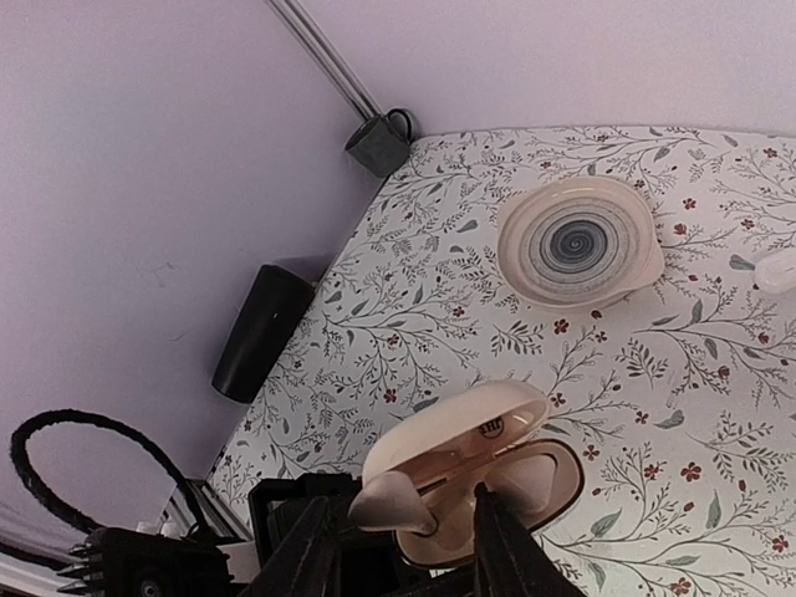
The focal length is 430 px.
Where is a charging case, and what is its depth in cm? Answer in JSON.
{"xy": [452, 447], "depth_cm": 9.9}
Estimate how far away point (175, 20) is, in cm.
47.7
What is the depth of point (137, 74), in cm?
46.1
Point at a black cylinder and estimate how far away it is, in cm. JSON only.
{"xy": [280, 297], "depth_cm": 62.0}
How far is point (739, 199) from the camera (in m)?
0.361
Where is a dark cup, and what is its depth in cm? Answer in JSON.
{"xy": [377, 146], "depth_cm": 71.7}
